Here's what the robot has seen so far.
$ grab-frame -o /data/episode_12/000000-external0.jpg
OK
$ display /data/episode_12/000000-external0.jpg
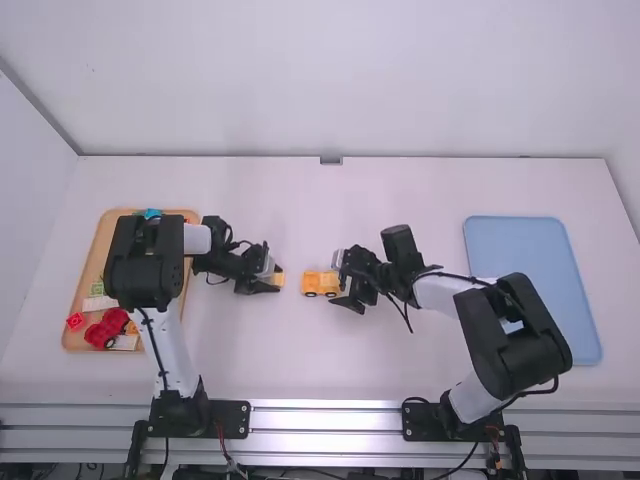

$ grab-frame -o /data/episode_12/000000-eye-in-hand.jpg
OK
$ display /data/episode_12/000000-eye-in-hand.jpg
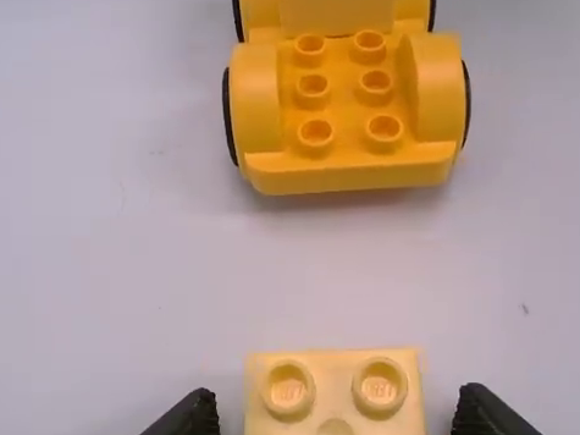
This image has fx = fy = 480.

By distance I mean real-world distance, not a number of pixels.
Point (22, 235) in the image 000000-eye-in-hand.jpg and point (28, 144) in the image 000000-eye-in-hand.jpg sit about 0.033 metres from each other.
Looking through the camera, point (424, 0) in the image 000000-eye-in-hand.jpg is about 0.136 metres away.
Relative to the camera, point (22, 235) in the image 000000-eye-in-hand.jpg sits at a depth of 0.133 metres.
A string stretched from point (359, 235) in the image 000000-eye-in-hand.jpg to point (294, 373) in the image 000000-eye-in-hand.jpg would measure 0.049 metres.
